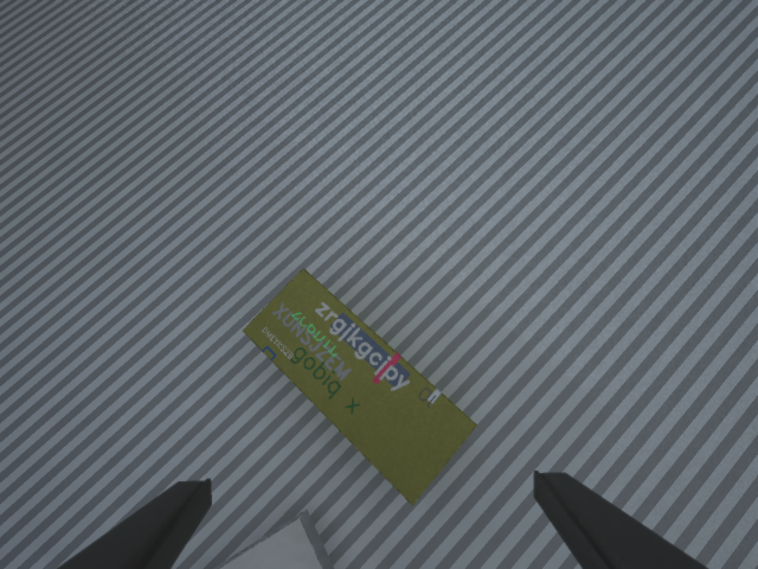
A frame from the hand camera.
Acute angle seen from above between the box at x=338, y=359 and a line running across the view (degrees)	42 degrees
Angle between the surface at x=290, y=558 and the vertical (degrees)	90 degrees
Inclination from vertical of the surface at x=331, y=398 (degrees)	90 degrees
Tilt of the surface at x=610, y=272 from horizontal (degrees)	0 degrees
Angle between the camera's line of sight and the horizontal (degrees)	73 degrees
